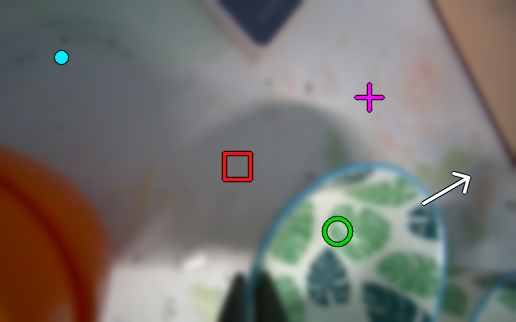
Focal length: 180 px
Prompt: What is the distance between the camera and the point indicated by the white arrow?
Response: 191 millimetres

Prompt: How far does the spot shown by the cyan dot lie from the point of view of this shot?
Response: 91 millimetres

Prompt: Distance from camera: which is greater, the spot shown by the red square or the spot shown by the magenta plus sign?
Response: The spot shown by the magenta plus sign

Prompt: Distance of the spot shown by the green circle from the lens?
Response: 136 millimetres

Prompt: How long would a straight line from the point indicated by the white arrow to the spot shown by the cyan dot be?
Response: 345 millimetres

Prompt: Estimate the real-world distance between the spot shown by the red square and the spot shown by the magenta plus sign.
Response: 120 millimetres

